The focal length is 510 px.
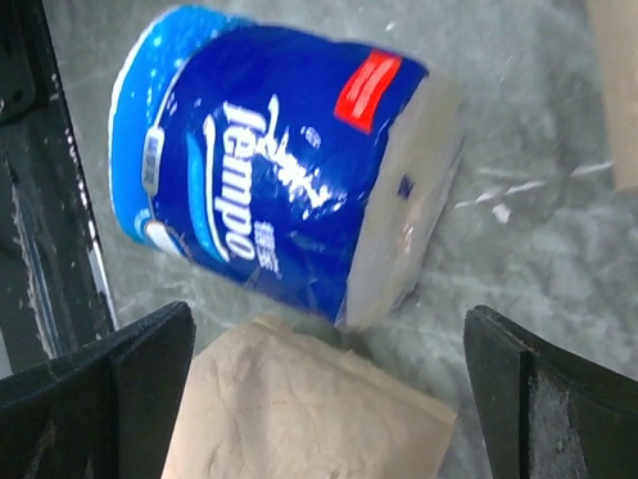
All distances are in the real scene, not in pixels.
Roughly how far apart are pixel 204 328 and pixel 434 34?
8.24 inches

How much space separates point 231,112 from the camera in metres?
0.170

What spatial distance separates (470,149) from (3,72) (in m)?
0.323

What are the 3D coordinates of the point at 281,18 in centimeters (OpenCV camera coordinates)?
(-2.0, -11.8, 27.3)

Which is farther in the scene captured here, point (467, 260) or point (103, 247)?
point (103, 247)

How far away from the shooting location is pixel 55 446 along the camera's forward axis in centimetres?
7.7

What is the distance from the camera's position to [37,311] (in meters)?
0.374

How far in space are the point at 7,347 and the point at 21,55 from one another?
213 mm

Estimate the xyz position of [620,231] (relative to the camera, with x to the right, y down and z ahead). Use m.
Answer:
(0.130, -0.003, 0.208)

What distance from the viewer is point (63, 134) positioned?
0.352m

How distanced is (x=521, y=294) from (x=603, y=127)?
3.18 inches

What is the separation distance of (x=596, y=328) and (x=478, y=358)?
0.371 ft

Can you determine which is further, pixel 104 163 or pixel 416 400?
pixel 104 163

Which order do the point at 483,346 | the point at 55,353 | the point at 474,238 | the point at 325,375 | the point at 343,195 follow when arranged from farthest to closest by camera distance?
the point at 55,353 > the point at 474,238 > the point at 325,375 > the point at 343,195 > the point at 483,346

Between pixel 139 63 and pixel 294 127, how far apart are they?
7.1 centimetres

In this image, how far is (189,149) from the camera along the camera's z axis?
17.7cm

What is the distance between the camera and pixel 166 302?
1.065ft

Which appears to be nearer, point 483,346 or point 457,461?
point 483,346

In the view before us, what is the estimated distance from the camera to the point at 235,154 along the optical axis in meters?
0.169

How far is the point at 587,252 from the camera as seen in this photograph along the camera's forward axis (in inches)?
8.45

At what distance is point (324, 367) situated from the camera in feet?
0.723

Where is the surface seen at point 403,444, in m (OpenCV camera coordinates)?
(0.032, 0.078, 0.187)

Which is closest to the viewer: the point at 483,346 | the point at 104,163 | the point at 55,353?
the point at 483,346
